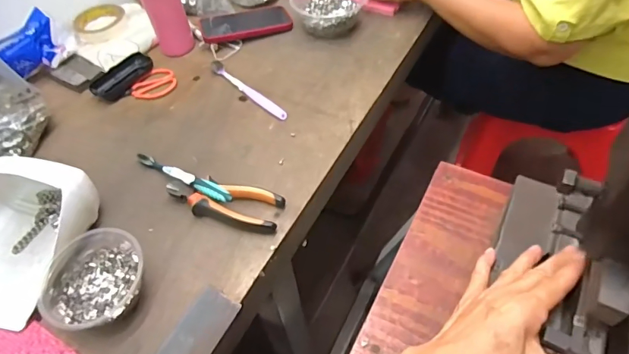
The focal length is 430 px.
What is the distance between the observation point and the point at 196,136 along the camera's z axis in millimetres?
614

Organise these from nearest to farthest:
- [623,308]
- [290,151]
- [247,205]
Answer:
[623,308] → [247,205] → [290,151]

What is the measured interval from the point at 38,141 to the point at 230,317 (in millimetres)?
414

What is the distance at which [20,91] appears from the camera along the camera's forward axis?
56.4 centimetres

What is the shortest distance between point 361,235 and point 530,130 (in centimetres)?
48.5

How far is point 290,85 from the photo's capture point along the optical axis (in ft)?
2.228

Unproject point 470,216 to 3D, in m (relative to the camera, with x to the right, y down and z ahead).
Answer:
(0.196, 0.048, 0.559)

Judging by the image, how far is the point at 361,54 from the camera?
70.1 centimetres

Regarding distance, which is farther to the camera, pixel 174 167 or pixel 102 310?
pixel 174 167

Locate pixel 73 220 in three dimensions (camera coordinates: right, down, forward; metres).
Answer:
(-0.280, 0.049, 0.486)

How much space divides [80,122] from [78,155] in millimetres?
77

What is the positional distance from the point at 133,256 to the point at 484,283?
0.363 m

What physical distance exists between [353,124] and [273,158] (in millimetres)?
126

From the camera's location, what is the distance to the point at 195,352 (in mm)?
439

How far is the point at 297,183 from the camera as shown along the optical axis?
1.833 feet

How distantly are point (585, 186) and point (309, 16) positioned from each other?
1.777ft

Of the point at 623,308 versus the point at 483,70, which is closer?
the point at 623,308

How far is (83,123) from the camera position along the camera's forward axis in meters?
0.645

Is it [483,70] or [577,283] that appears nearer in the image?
[577,283]

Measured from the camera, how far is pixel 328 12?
2.360 feet

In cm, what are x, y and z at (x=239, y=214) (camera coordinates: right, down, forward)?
(-9.2, 4.4, 51.5)

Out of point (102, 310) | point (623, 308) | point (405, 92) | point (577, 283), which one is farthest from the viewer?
point (405, 92)

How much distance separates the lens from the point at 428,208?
571mm
